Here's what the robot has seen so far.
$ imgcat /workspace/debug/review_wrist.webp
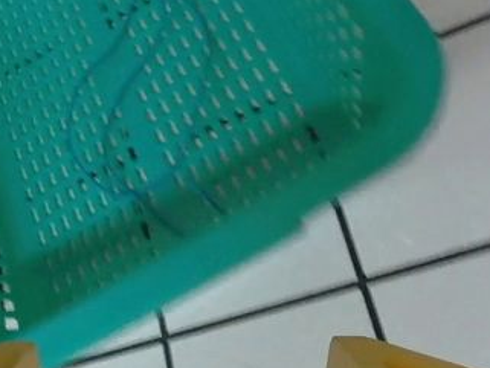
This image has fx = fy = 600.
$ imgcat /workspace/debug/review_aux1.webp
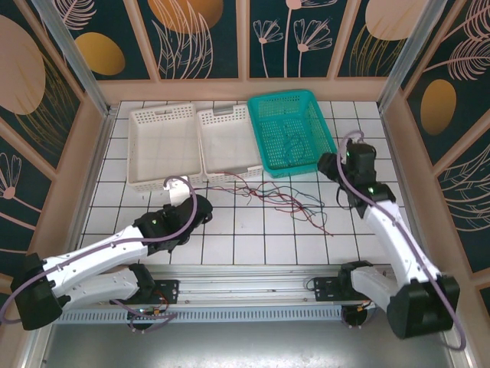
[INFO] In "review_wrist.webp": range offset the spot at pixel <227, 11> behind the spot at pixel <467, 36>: 4.6 cm
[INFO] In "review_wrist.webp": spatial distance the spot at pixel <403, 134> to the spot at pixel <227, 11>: 18.6 cm
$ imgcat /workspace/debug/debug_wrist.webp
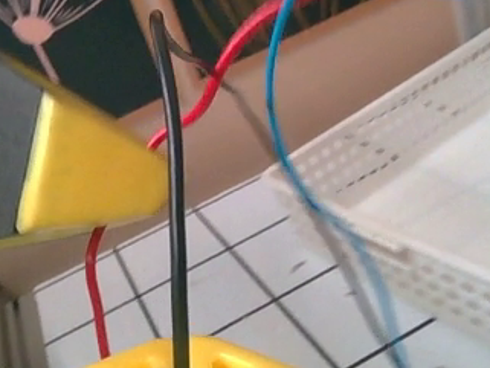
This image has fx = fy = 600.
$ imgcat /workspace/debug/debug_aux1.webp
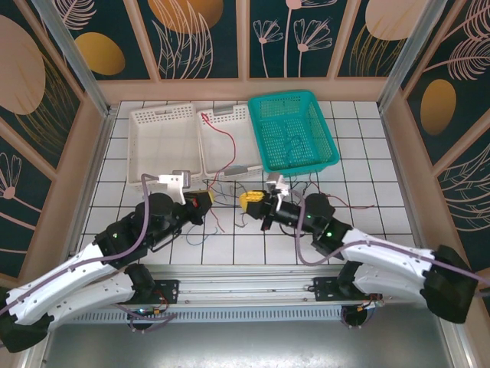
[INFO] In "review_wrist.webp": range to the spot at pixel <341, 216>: 28.7 cm
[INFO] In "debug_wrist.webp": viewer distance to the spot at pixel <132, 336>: 53.1 cm
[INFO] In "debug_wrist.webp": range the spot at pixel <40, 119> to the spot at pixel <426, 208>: 46.6 cm
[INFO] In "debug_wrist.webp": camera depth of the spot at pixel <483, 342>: 41.7 cm
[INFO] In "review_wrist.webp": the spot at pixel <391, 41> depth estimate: 18.9 cm
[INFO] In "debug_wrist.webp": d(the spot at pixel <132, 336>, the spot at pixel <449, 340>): 25.8 cm
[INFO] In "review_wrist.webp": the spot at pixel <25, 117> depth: 36.9 cm
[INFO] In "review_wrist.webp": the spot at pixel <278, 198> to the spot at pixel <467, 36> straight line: 15.9 cm
